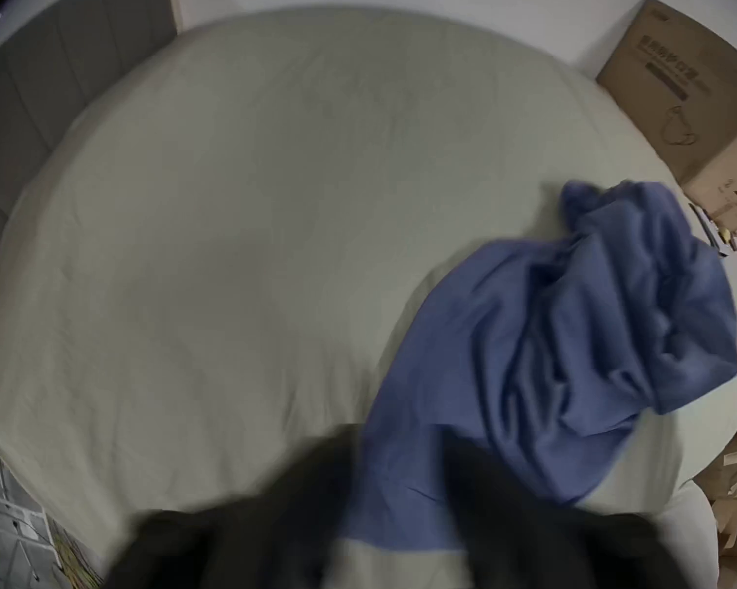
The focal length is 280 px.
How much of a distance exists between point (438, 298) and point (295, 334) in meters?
0.090

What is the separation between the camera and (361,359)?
15.7 centimetres

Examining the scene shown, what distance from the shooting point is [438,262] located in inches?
7.30

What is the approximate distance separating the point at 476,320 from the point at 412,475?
0.104m

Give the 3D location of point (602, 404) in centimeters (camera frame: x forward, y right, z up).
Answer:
(13.6, 16.1, -7.6)

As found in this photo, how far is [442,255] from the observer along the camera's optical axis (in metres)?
0.188

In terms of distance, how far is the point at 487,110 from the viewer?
0.280 m

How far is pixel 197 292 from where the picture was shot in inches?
6.63

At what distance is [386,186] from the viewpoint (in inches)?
8.27

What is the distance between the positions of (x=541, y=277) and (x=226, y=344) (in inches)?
8.86

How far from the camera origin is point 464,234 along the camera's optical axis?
0.647 feet

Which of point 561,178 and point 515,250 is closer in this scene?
point 515,250

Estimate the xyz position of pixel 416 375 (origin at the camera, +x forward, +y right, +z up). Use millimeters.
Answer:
(153, 27, -47)

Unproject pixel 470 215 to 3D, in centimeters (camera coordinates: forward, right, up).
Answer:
(20.5, 8.0, 6.4)

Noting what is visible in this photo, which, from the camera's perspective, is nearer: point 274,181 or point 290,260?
point 290,260

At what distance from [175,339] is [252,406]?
7.1 centimetres

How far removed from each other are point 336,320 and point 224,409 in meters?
0.087

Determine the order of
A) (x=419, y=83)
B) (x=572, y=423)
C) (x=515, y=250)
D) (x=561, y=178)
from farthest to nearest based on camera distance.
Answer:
(x=419, y=83), (x=561, y=178), (x=515, y=250), (x=572, y=423)

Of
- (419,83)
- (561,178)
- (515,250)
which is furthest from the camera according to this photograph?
(419,83)

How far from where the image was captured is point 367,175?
0.214 metres

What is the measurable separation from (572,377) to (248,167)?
0.298m

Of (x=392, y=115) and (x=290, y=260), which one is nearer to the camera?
(x=290, y=260)

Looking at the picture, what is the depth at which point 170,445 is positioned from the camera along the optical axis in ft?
0.420
